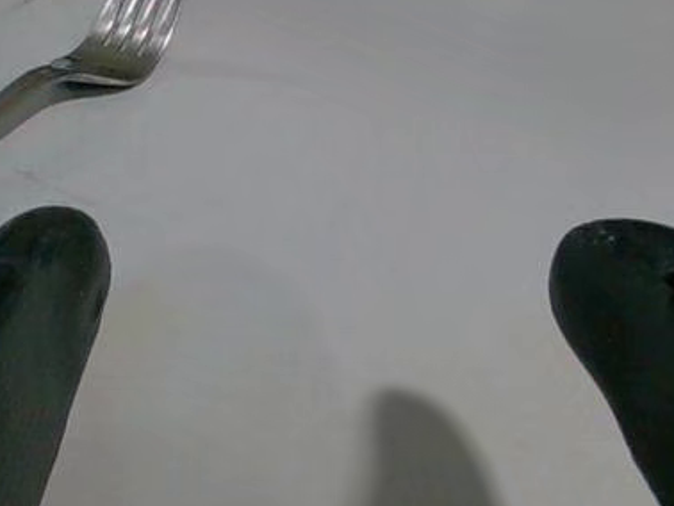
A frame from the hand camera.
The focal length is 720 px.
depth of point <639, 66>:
298 mm
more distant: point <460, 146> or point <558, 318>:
point <460, 146>
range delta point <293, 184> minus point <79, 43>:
-38 mm
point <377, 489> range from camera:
115 mm
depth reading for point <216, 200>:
165 mm
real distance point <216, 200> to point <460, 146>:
80 mm
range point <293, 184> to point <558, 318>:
87 mm
